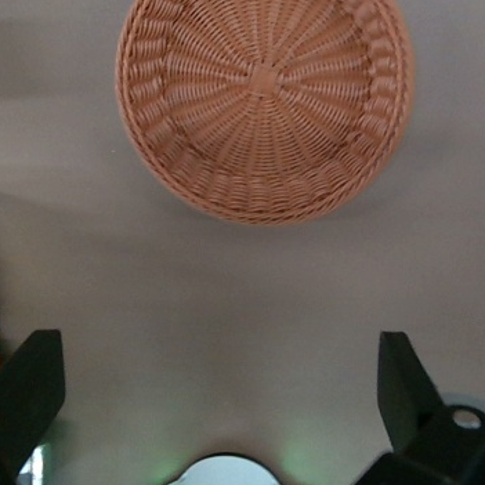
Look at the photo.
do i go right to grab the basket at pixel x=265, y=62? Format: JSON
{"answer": true}
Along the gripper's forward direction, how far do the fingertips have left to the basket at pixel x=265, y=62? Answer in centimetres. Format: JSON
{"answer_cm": 42.0}
